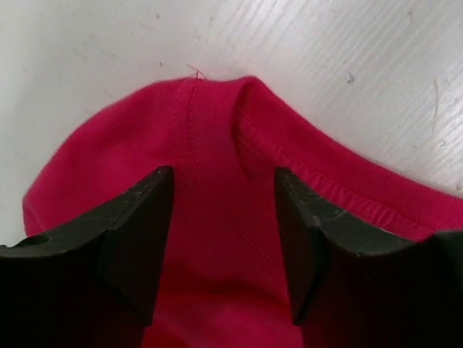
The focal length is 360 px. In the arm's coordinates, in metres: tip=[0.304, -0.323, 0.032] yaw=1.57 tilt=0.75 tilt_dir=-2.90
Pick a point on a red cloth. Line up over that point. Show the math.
Red cloth: pixel (223, 134)
Going straight down, the gripper lands at: (223, 171)
Error right in the picture: about 0.000 m
Error up in the picture: about 0.016 m
Picture right, in the arm's axes = (cos(yaw), sin(yaw)) = (cos(1.57), sin(1.57)) = (0.001, 1.000)
Picture up, in the arm's axes = (-sin(yaw), cos(yaw)) = (-1.000, 0.001)
Move = error right * picture right + error up * picture up = 0.000 * (0.001, 1.000) + 0.016 * (-1.000, 0.001) = (-0.016, 0.000) m
Target = tip + move = (0.304, -0.323) + (-0.016, 0.000) = (0.288, -0.323) m
Distance to move = sqrt((-0.016)^2 + 0.000^2) = 0.016 m
Lined up to begin with (within 0.02 m)? 0.016 < 0.02, so yes
